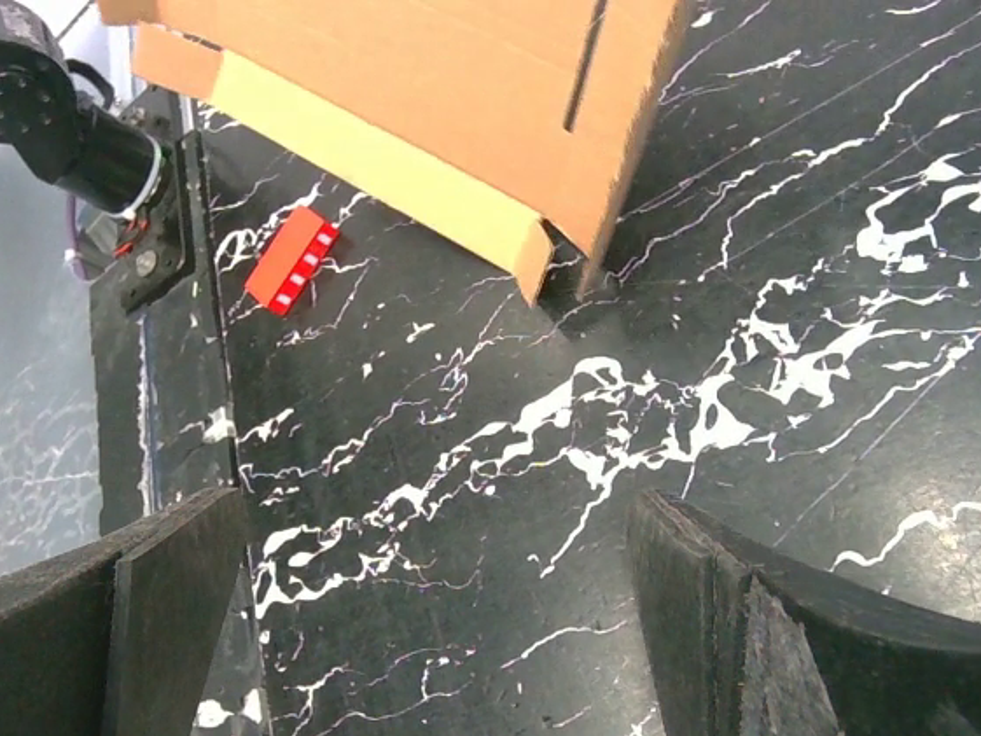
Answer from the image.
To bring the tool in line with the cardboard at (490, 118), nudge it right.
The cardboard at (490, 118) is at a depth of 26.5 centimeters.
